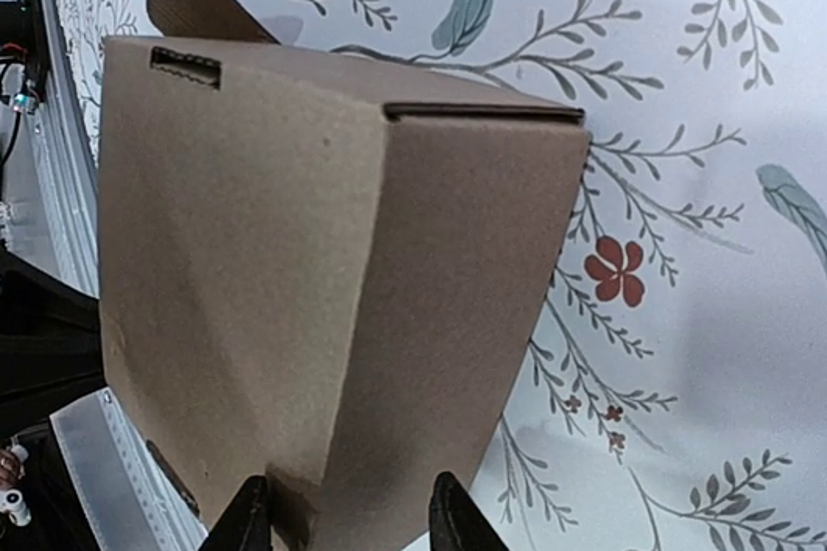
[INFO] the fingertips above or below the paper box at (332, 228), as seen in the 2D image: below
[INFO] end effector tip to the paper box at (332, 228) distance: 0.06 m
